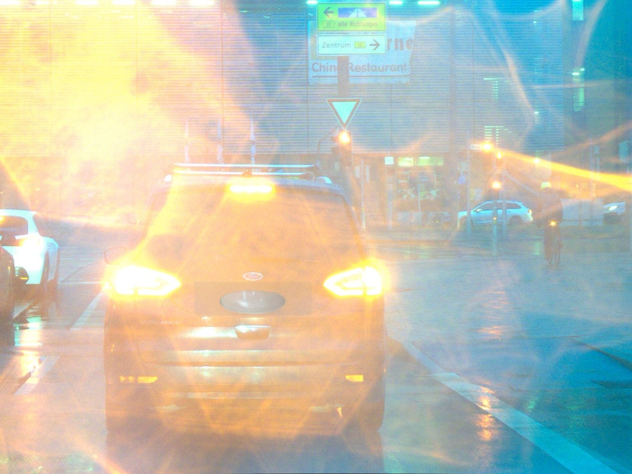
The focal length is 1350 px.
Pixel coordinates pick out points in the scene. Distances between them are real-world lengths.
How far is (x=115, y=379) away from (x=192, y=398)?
1.54 feet

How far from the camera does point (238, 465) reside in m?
8.06

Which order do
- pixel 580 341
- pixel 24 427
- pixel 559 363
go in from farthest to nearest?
pixel 580 341, pixel 559 363, pixel 24 427

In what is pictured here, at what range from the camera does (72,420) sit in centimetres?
796

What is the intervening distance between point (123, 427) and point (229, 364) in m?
0.72

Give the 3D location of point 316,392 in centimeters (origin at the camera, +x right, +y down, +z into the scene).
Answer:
(0, 93, 813)

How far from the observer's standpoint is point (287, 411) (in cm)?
810

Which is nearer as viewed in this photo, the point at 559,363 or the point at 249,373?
the point at 249,373

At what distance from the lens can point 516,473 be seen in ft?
26.1

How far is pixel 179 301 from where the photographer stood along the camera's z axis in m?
8.16

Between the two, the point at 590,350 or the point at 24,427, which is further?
the point at 590,350

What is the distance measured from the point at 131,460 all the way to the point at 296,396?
3.41ft

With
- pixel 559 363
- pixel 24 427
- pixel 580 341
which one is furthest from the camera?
pixel 580 341

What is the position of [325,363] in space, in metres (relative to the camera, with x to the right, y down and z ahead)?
(0.05, 0.75, 8.11)

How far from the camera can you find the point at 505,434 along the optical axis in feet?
26.9

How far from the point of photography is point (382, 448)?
815 cm

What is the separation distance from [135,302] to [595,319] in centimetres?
943

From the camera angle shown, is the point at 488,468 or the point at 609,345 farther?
the point at 609,345

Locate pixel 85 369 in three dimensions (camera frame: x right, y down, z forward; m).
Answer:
(-1.38, 0.79, 8.13)

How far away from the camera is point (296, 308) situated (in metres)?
8.13

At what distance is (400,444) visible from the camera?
819 centimetres

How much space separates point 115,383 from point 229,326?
788 millimetres

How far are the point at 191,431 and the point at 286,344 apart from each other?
766mm
